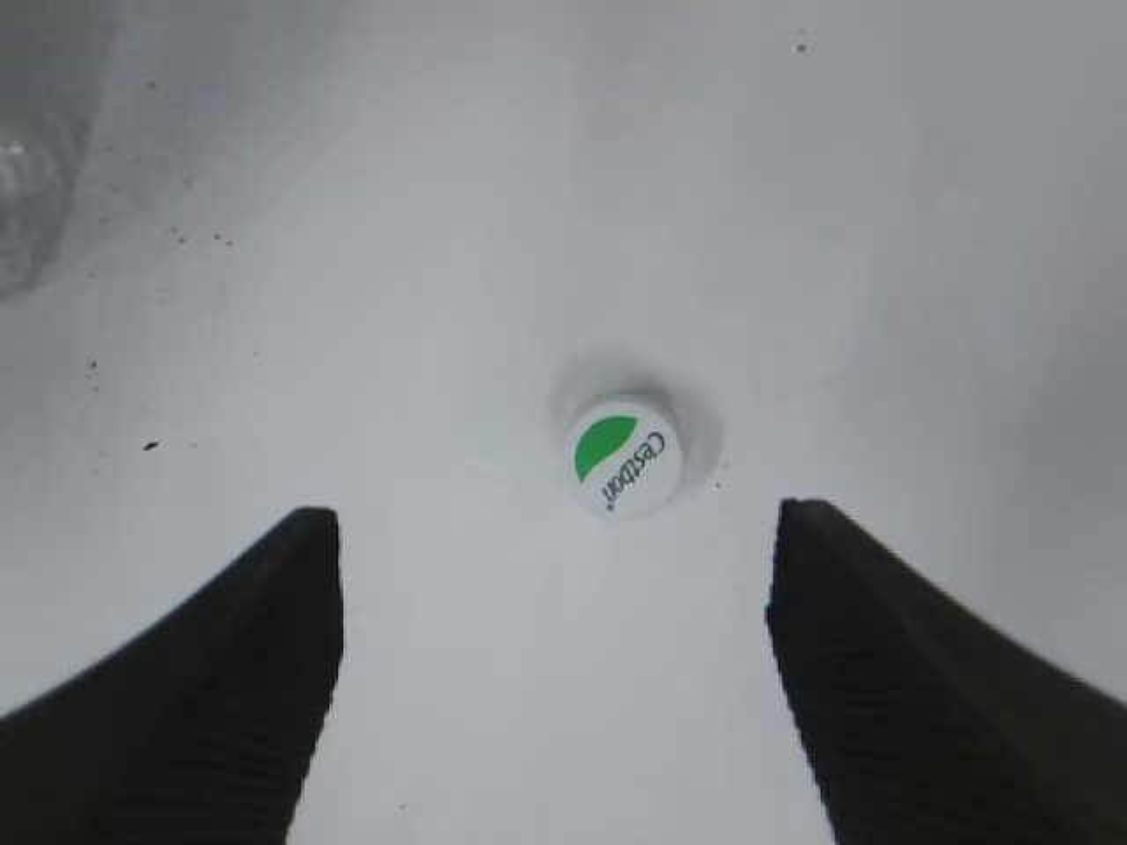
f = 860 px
Q1. Please tell me the depth of the cap as seen from the camera.
A1. Depth: 8.1 inches.

Q2. Any idea how wide the cap is?
A2. Something like 1.0 inches.

